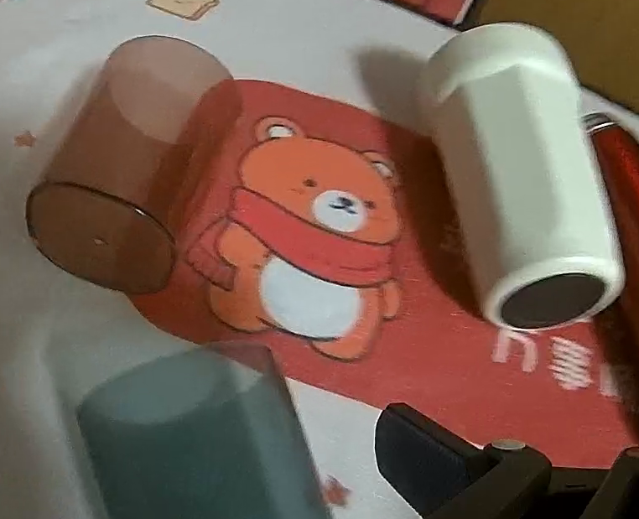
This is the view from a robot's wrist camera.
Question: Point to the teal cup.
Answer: <209, 473>

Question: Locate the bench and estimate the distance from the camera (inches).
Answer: The camera can't see the bench from here.

